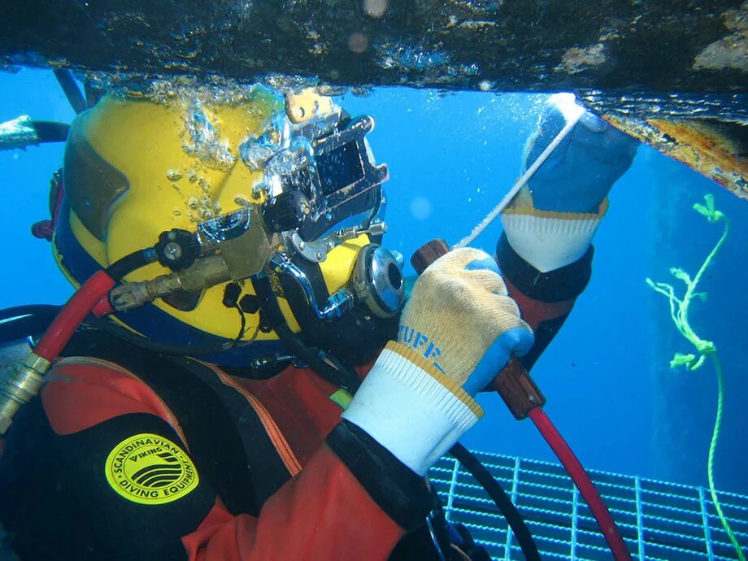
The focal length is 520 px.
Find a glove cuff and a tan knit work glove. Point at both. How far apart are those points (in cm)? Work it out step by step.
Glove cuff: pixel (411, 407), depth ~ 48.1 cm
Tan knit work glove: pixel (440, 359), depth ~ 50.7 cm
Offset across the image ~ 5.0 cm
Depth offset = 50.7 - 48.1 = 2.6 cm
Distance = sqrt(offset across the image**2 + depth offset**2) = sqrt(5.0**2 + 2.6**2) = 5.6 cm
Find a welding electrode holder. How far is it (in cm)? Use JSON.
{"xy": [513, 371], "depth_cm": 56.0}
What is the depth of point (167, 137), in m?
0.483
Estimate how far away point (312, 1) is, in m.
0.267
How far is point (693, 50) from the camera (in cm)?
27.1
